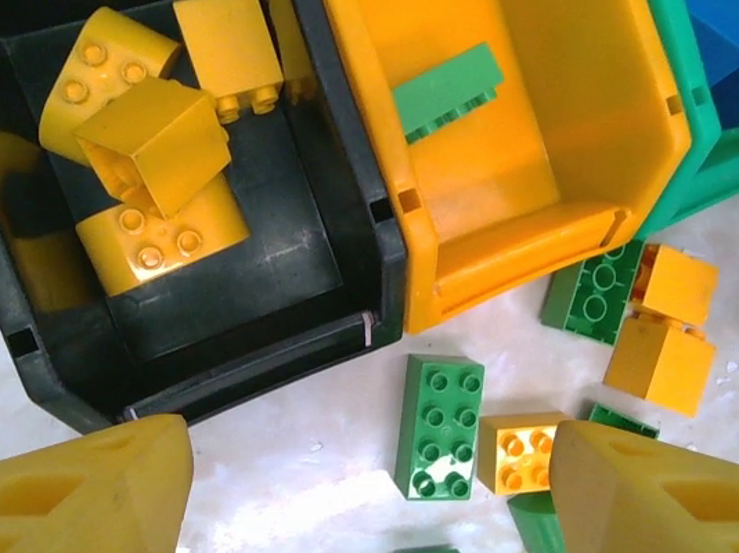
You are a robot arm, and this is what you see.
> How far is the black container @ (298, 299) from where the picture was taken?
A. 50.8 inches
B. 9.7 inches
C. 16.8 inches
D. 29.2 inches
B
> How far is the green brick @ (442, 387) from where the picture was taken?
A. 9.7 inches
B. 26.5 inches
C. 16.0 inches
A
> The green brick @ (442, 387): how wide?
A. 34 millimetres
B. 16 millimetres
A
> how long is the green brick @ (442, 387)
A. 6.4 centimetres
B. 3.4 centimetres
A
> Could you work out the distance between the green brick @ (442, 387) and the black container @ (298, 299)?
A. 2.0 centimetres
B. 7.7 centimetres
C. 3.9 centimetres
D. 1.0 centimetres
B
